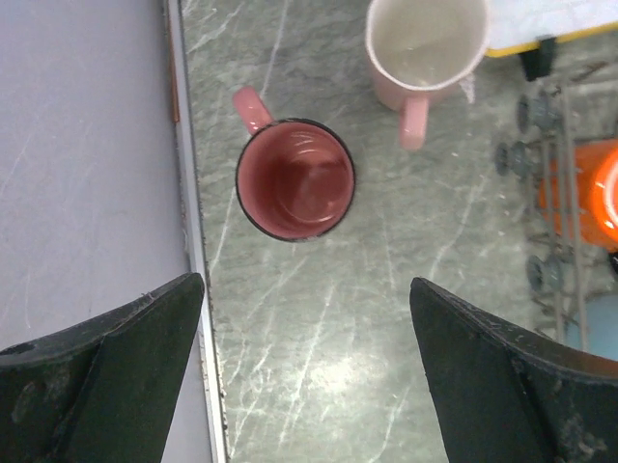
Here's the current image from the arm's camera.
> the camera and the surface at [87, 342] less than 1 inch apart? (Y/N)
N
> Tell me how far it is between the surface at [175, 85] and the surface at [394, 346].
around 14.4 inches
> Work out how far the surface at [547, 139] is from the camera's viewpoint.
around 11.9 inches
